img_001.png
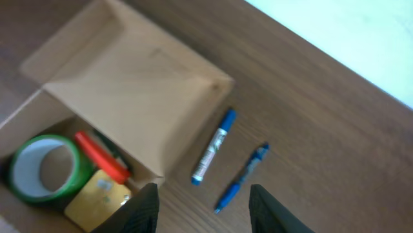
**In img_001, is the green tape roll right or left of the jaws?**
Left.

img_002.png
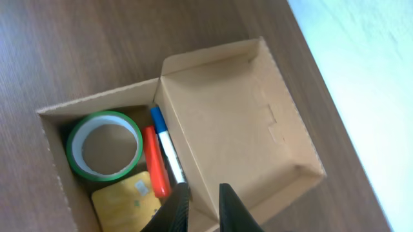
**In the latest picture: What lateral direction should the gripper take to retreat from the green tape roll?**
Right.

